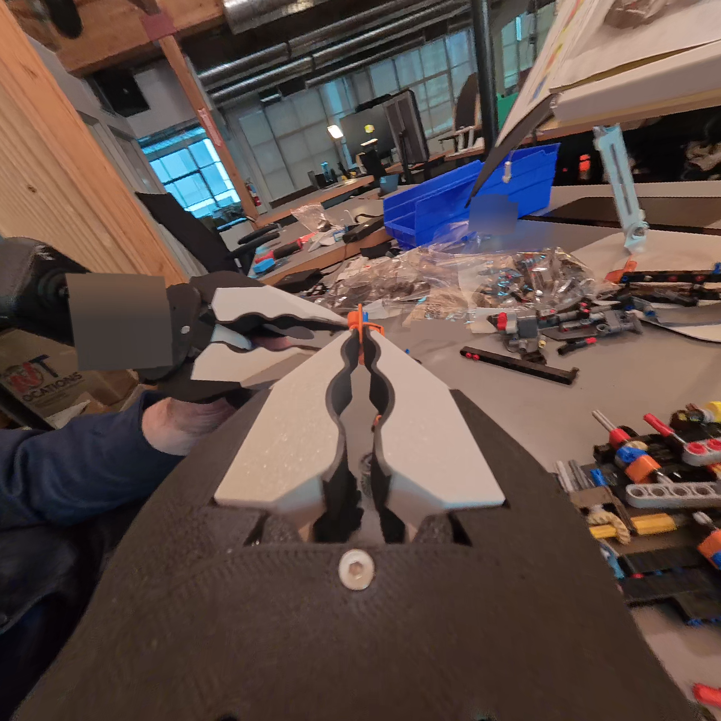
Question: What distance separates the point at column 205, row 47 from the camera?
Answer: 433.9 centimeters from the camera.

Question: Need to know if the point at column 705, row 417 is further from the camera than the point at column 103, row 540.
Answer: No

Question: What's the distance to the point at column 562, row 430 from the camera position?
Answer: Approximately 21.3 centimeters.

Question: Straight-line distance, the point at column 562, row 430 to the point at column 96, row 515?
Answer: About 47.0 centimeters.

Question: Tell me: the point at column 15, row 677 or the point at column 96, row 515, which is nearer the camera?
Answer: The closer one is the point at column 15, row 677.

Question: Estimate depth: the point at column 105, row 521.
Answer: Somewhere near 33.4 centimeters.

